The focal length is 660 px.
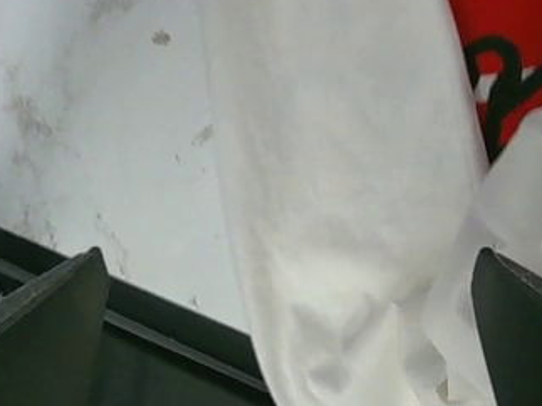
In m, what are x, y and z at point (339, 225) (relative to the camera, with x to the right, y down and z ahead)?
(0.032, 0.010, 0.306)

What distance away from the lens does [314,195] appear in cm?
30.9

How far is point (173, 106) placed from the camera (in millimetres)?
339

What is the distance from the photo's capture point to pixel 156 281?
36.8 cm

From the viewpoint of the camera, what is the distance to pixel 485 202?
22.3cm

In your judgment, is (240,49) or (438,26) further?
(240,49)

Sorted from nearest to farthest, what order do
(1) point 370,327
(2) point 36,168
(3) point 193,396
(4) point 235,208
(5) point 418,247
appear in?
1. (5) point 418,247
2. (1) point 370,327
3. (4) point 235,208
4. (3) point 193,396
5. (2) point 36,168

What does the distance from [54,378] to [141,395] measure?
280mm

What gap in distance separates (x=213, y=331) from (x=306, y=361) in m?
0.06

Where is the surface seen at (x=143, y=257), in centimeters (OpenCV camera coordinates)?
(-7.1, 3.0, 37.0)

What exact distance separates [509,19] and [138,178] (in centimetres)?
20.6

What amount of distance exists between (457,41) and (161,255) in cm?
19.3

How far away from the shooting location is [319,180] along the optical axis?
0.31m

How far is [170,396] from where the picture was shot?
37.6 centimetres

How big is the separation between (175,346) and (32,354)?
0.881 ft

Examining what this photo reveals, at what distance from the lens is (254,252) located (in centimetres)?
33.2

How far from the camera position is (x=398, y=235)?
292mm

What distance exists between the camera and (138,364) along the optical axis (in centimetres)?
38.4

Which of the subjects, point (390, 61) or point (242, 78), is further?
point (242, 78)

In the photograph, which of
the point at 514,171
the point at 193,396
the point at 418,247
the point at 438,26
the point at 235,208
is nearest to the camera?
the point at 514,171

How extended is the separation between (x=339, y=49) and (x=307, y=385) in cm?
15.9

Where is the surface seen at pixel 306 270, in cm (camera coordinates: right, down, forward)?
(1.7, 3.3, 31.9)

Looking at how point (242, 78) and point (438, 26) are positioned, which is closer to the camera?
point (438, 26)
